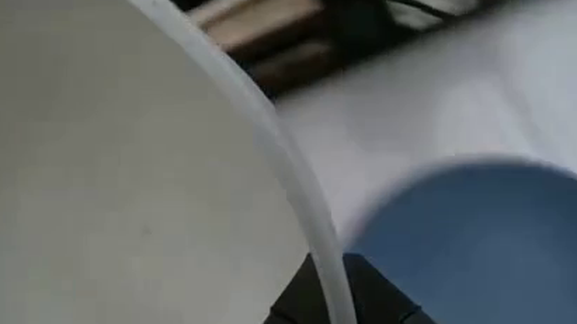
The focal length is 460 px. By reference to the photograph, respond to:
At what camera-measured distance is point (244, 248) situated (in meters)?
0.116

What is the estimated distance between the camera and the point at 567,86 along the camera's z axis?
358 mm

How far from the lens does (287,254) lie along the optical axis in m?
0.109

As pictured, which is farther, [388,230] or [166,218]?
[388,230]

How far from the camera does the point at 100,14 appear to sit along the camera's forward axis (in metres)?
0.103

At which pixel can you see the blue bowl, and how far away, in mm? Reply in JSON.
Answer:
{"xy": [513, 258], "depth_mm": 245}

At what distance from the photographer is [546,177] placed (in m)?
0.224

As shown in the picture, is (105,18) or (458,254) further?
(458,254)

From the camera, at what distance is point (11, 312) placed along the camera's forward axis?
0.139 meters

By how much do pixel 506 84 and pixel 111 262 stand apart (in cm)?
33.8

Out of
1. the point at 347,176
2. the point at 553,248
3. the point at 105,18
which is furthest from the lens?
the point at 347,176

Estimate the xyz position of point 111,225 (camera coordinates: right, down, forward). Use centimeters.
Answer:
(-5.2, 1.9, 13.1)

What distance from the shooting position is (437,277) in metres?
0.256

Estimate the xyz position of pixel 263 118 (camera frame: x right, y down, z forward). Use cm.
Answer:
(-0.4, -0.7, 7.3)

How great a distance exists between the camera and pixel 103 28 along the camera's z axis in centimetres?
10.5

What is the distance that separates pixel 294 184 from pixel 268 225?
4.0 cm

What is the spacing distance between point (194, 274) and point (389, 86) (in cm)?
30.6

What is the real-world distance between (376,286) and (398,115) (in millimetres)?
302
